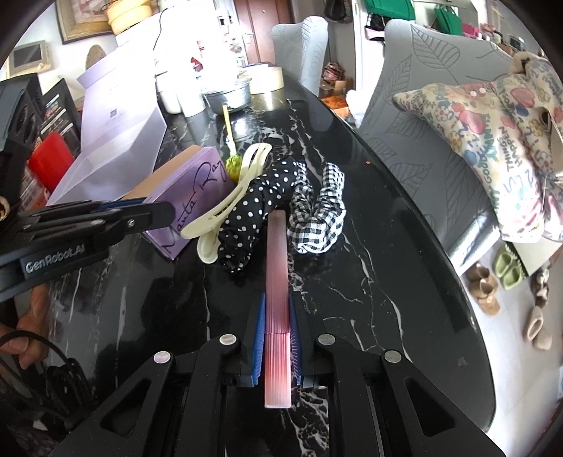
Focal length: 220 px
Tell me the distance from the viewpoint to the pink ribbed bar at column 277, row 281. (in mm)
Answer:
125
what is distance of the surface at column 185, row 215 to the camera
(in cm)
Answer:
16.1
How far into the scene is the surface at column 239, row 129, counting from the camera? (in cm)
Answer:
29.3
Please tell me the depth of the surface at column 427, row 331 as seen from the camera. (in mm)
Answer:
105
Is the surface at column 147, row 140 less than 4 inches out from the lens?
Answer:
nope
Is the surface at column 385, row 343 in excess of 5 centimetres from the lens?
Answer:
yep
